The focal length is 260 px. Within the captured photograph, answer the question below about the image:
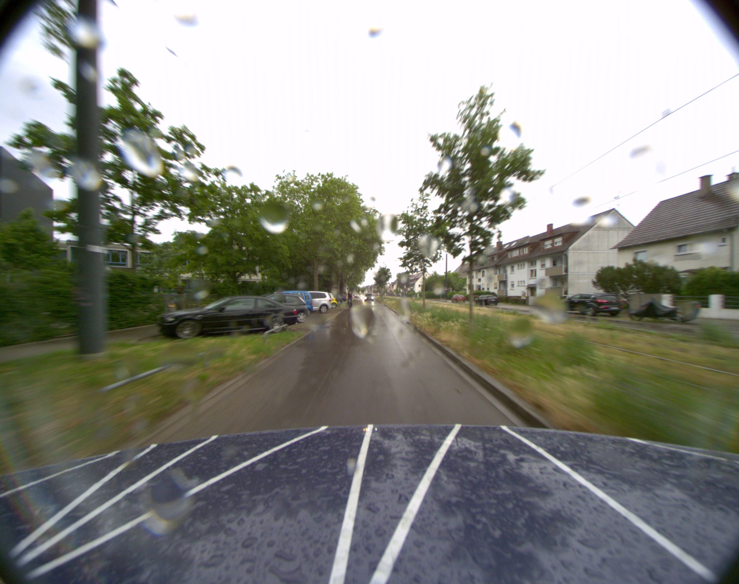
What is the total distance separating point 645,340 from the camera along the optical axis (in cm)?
902

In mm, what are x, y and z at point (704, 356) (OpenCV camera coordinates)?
(8922, 1653, 6936)

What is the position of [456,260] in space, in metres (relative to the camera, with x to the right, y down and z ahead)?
(2.48, -0.99, 7.48)

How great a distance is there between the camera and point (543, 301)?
32260 millimetres

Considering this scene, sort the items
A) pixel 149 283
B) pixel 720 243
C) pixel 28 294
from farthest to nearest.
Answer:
pixel 720 243 > pixel 149 283 > pixel 28 294

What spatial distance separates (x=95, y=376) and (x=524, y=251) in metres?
49.4

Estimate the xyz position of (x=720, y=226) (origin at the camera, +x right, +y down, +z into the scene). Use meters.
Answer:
(24.93, -4.88, 18.50)

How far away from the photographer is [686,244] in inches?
812

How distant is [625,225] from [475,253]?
39.1 metres

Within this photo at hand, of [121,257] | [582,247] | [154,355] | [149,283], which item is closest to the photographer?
[154,355]

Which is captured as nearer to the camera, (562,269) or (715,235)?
(715,235)

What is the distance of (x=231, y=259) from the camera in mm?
15963

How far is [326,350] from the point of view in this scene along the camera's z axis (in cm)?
758

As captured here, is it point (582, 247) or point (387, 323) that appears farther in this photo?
point (582, 247)

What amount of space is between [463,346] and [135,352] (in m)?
8.12

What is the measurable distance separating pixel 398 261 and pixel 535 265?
34162 millimetres

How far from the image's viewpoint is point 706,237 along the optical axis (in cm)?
1930

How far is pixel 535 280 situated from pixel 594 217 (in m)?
10.5

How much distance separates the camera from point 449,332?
25.4ft

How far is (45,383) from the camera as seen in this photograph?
166 inches

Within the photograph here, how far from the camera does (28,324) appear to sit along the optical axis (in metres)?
6.93

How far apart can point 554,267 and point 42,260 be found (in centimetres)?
4760

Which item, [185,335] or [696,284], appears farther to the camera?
[696,284]
